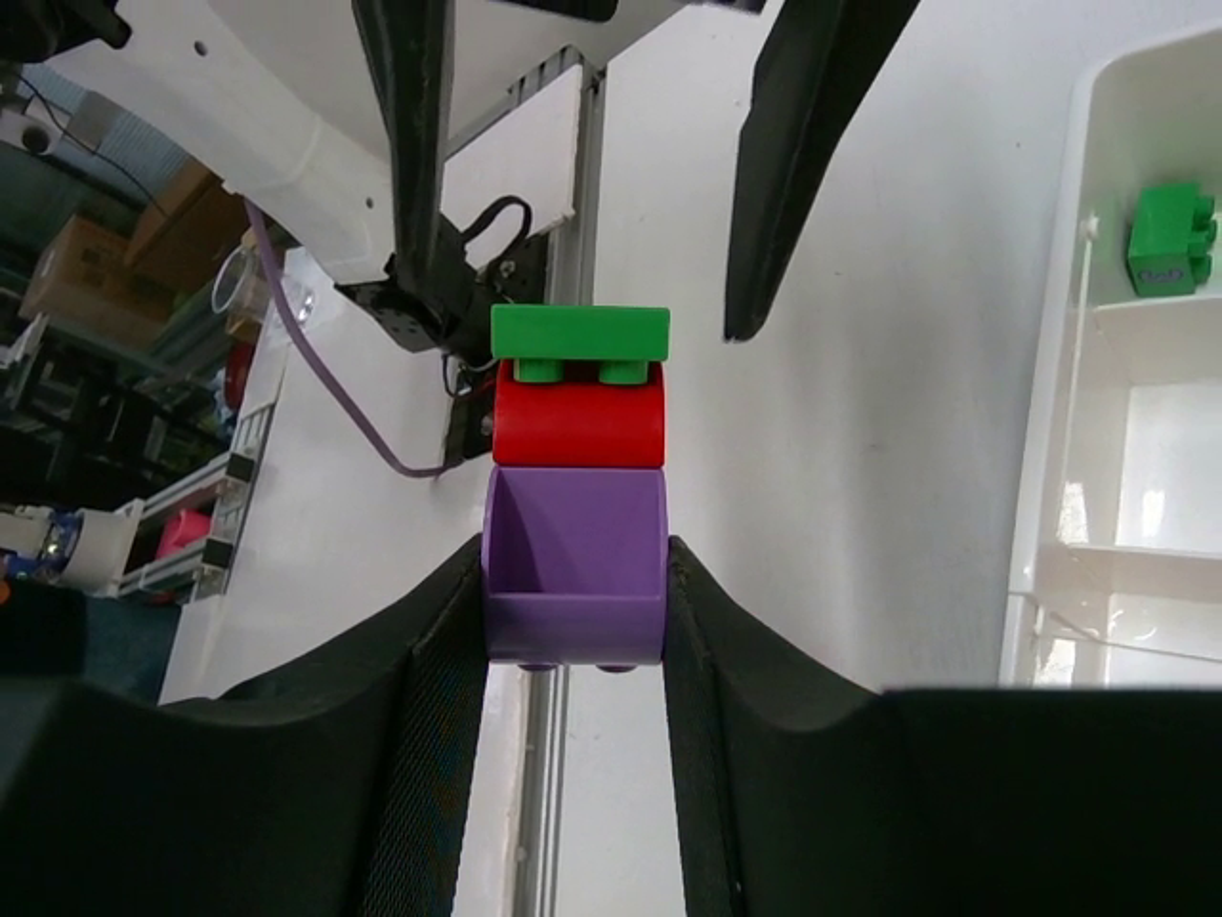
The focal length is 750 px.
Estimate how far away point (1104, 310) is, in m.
0.262
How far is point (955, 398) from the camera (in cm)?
35.7
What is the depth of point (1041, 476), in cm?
23.1
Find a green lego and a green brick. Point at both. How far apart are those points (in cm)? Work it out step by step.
Green lego: at (1173, 237), depth ≈ 28.5 cm
Green brick: at (527, 333), depth ≈ 13.3 cm
Offset in the image plane ≈ 24.0 cm
Depth offset = 28.5 - 13.3 = 15.2 cm
Total distance = √(offset in the image plane² + depth offset²) = √(24.0² + 15.2²) = 28.4 cm
